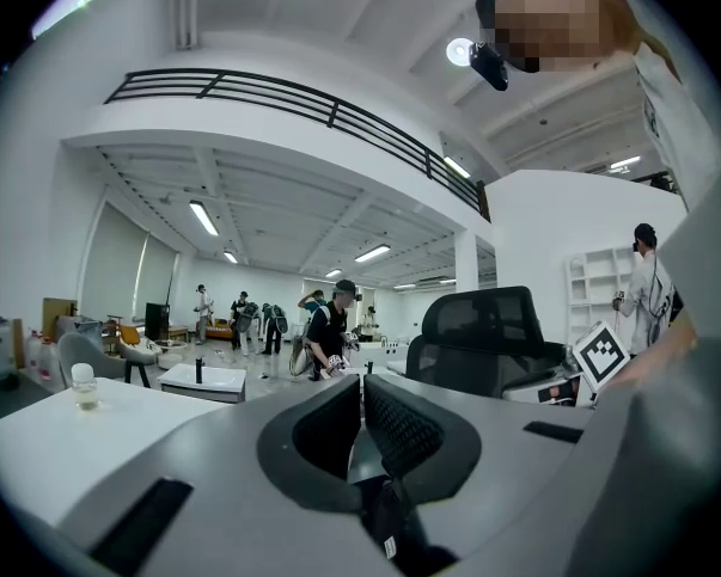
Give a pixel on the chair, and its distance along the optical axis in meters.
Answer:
(477, 330), 0.430 meters

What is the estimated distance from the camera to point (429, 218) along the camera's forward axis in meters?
2.176

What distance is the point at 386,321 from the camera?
5463mm

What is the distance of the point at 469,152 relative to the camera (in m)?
3.365

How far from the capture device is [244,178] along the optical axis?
184.8 centimetres

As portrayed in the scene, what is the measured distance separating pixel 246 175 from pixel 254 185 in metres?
0.220

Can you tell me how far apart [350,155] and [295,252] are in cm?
354.1

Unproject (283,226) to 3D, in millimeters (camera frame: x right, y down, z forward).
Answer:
(-1479, -1208, 3228)

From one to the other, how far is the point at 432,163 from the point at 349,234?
1957mm

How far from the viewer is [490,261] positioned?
395.0 centimetres

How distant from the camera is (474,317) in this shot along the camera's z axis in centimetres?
44.4

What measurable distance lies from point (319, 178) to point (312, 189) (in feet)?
0.744

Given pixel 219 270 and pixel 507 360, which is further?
pixel 219 270

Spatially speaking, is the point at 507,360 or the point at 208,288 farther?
the point at 208,288

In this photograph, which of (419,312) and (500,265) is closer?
(500,265)

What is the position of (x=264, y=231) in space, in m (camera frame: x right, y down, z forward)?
(-2.015, -1.215, 3.439)

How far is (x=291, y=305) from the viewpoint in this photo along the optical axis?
5.528 m

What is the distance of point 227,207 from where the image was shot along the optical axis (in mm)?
2373
